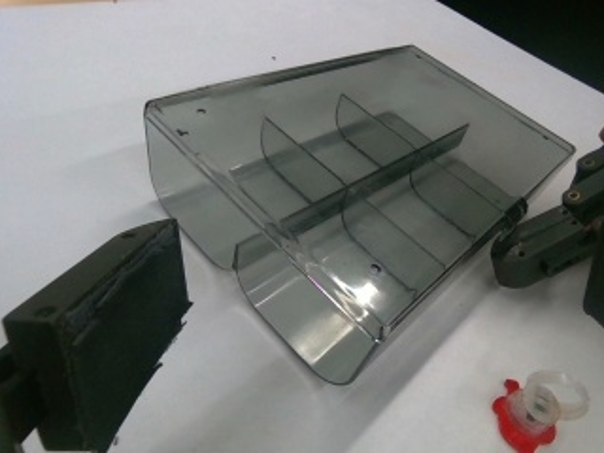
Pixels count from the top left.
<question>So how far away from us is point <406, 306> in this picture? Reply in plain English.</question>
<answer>Depth: 12.0 cm.</answer>
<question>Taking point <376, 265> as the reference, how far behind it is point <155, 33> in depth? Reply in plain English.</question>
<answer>Point <155, 33> is farther by 11.2 cm.</answer>
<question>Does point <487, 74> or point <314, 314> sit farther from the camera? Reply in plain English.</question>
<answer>Point <487, 74>, it's more distant.</answer>
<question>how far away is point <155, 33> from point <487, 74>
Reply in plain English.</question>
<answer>Straight line: 29.8 cm.</answer>
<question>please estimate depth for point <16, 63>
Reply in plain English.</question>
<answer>24.3 cm or so.</answer>
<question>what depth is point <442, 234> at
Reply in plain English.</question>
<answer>Roughly 21.3 cm from the viewpoint.</answer>
